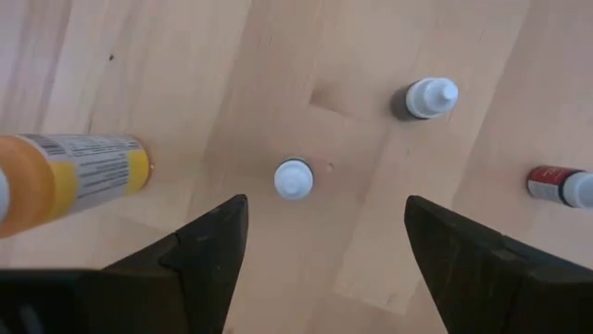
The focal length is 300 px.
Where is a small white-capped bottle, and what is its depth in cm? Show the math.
Pixel: (294, 178)
Edges: (273, 178), (313, 178)
Apparent size = 313 − 273 = 40 px
Real size ≈ 1.7 cm
Distance from the camera = focal length × real size / apparent size = 300 × 1.7 / 40 = 12.8 cm
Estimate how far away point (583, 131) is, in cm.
16.5
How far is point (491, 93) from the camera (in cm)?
16.4
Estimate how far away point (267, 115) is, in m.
0.166
